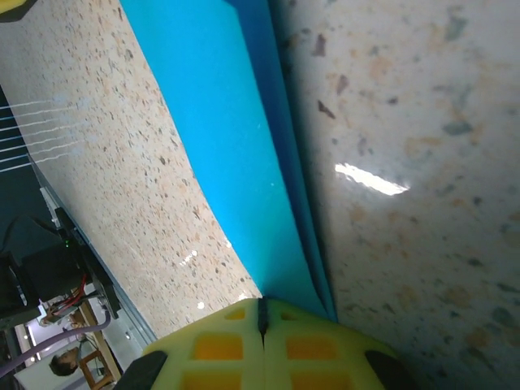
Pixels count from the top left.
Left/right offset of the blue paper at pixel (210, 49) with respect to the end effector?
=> From here, 1.2 cm left.
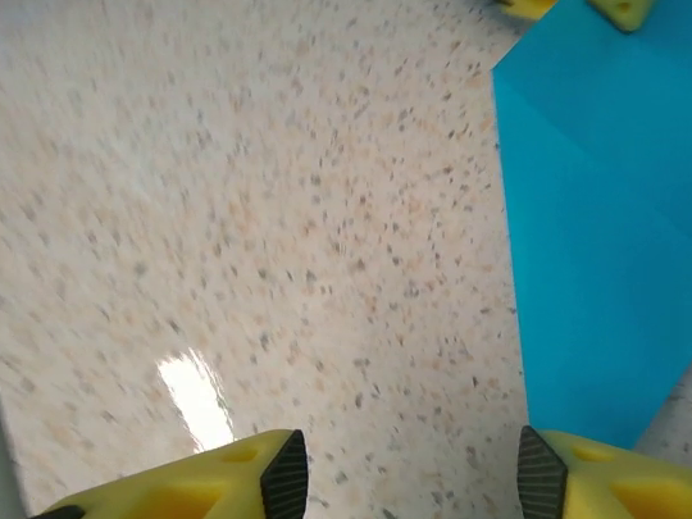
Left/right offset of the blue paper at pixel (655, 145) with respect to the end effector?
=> From here, 7.3 cm right.
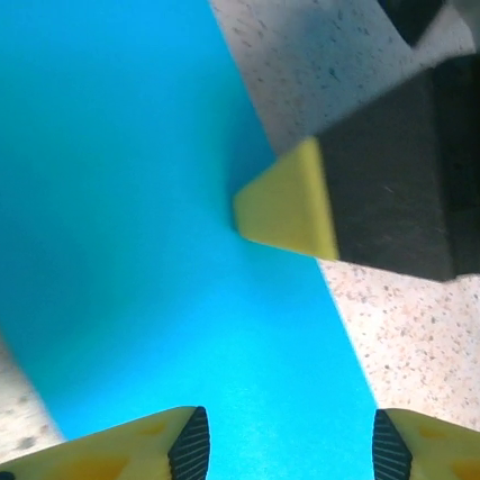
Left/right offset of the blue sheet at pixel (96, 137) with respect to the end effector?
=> From here, 6.0 cm left.
